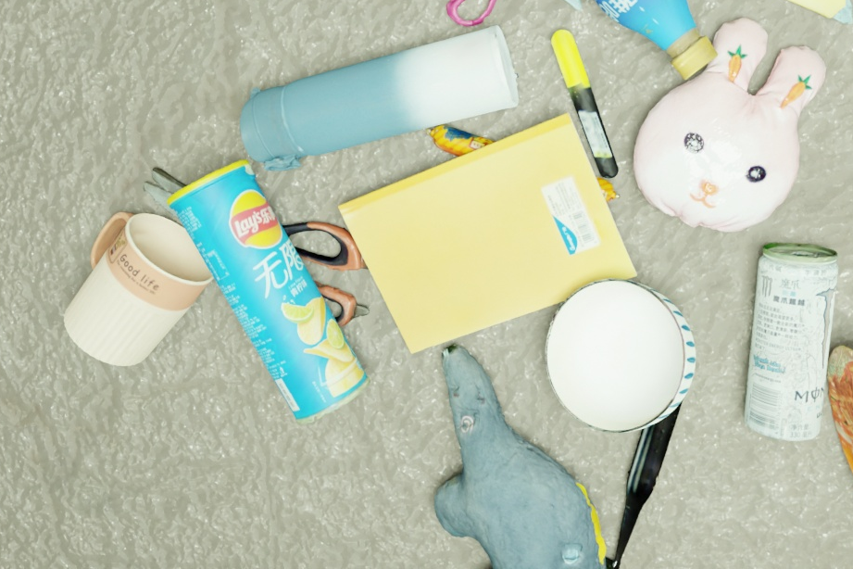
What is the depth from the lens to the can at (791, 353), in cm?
66.1
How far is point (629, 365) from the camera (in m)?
0.64
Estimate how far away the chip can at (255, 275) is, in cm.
69.5
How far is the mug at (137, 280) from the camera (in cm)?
73.0
